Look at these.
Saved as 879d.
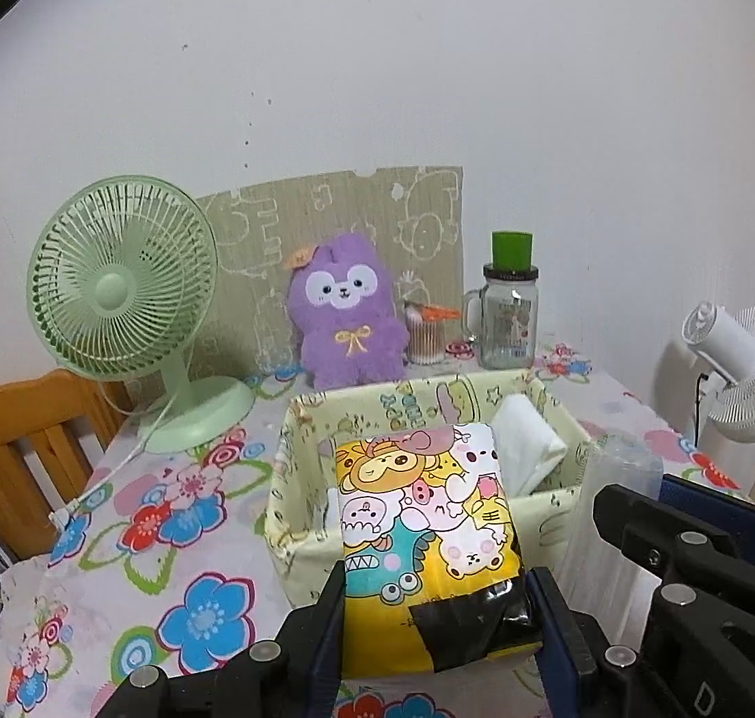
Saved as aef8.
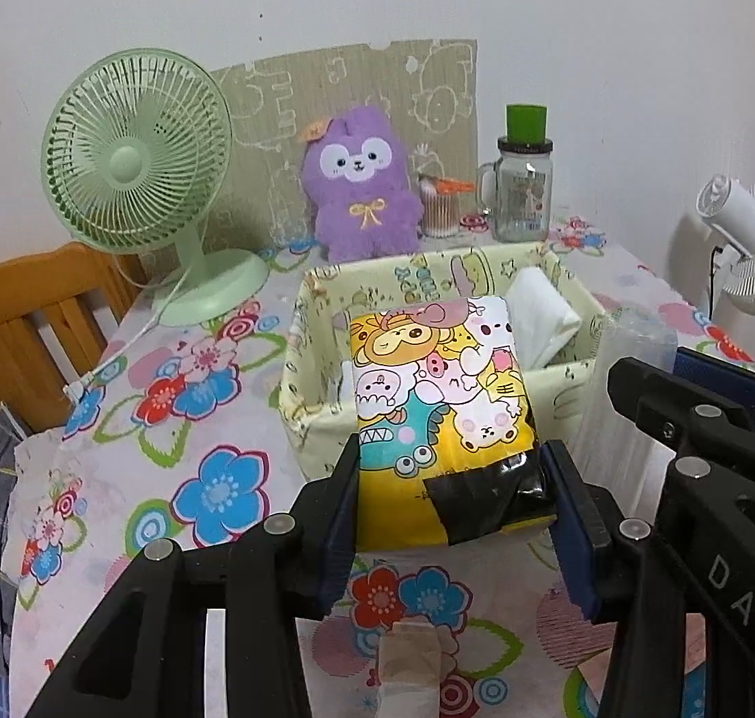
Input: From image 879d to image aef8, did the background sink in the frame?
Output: No
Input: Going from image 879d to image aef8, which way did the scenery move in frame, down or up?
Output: Up
